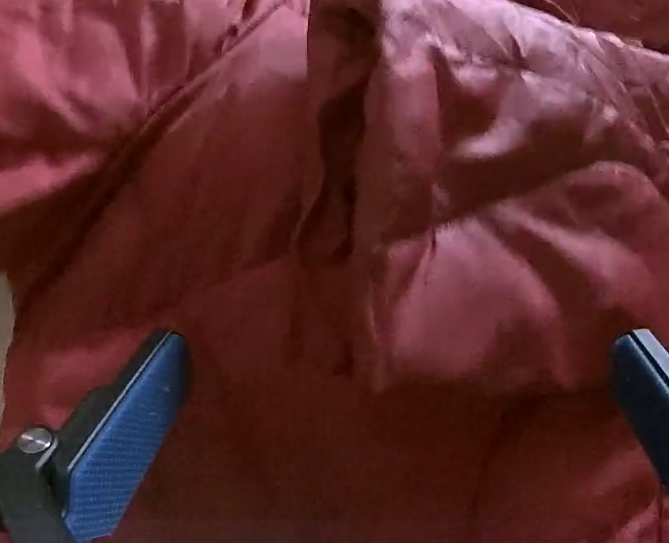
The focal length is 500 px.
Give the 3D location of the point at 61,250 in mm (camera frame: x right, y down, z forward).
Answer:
(-80, -3, 131)

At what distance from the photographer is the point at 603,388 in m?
0.153

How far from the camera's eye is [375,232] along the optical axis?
12.5 centimetres

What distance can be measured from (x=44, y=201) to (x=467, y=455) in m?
0.137

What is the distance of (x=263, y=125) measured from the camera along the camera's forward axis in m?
0.132

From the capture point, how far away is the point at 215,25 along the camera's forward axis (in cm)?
13.4

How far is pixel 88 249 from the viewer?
0.131 meters

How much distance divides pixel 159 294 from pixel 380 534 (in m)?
0.092

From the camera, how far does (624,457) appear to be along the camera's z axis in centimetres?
14.8

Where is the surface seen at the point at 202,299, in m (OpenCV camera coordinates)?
(-0.037, 0.008, 0.135)

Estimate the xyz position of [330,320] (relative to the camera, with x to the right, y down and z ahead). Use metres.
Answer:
(-0.001, 0.014, 0.137)

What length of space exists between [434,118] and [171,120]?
0.072m

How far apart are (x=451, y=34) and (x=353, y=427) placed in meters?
0.114

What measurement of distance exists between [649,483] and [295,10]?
214 millimetres

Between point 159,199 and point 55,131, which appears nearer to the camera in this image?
point 55,131

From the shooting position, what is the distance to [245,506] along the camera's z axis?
0.131m

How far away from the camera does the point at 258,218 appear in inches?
5.32

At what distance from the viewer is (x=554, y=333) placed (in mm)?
136
